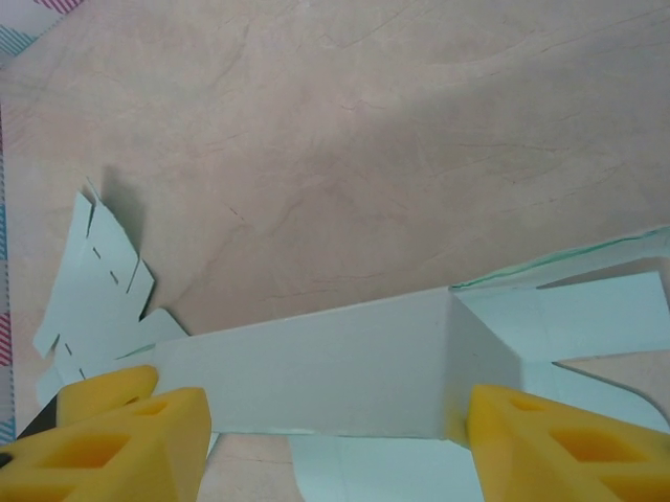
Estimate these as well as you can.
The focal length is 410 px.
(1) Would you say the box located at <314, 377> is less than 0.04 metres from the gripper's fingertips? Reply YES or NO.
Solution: YES
